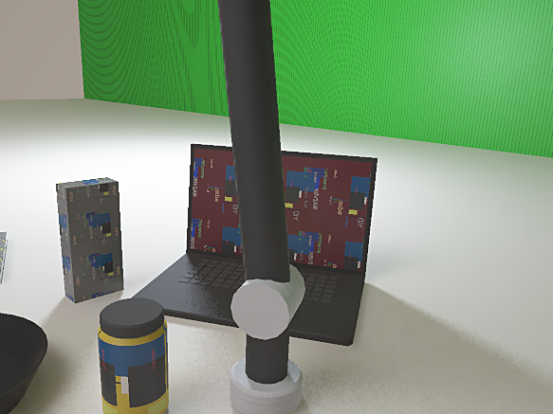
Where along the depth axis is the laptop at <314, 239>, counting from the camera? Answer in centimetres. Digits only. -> 92.0
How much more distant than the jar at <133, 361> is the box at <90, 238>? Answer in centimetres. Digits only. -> 28.1
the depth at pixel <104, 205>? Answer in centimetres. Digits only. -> 77.7
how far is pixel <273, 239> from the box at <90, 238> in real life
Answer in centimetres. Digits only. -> 39.7
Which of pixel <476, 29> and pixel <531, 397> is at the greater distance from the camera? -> pixel <476, 29>
